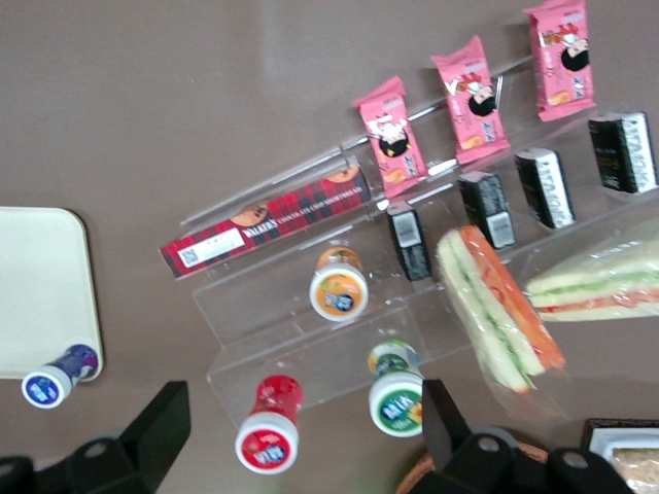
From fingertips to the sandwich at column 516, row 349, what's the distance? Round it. 22 centimeters
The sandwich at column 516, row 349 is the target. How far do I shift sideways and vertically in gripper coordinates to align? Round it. right 15 centimeters, down 5 centimeters
